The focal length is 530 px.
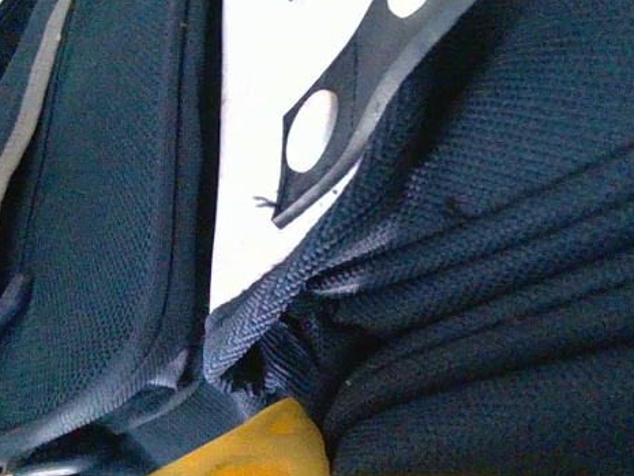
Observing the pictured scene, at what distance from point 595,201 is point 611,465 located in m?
0.032

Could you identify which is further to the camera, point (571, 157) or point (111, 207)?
point (111, 207)

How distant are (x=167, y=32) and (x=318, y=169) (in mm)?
93

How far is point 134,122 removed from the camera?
158 millimetres

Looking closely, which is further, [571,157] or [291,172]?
[291,172]

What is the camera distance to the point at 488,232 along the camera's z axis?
7.7cm

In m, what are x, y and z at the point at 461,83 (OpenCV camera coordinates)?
(0.023, -0.024, 0.083)

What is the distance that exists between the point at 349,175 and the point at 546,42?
3.5cm

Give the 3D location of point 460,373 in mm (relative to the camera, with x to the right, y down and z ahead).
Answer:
(21, 19, 77)

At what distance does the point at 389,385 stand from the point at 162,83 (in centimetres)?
11.1

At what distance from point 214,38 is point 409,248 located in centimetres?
10.3

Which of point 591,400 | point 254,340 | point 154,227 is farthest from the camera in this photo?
point 154,227

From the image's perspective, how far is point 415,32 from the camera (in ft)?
0.261

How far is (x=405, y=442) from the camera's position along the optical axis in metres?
0.072

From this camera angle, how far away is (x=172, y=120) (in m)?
0.145

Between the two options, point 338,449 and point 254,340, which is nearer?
point 338,449

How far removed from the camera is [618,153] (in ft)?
0.217

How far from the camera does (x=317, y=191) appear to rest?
9.4 cm

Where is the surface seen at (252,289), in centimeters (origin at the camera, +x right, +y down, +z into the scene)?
(-1.2, 0.9, 9.8)

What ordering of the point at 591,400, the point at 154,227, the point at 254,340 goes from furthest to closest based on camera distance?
the point at 154,227, the point at 254,340, the point at 591,400

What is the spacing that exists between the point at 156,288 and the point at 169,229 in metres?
0.015

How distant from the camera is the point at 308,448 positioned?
0.240 ft

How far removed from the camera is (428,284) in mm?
84
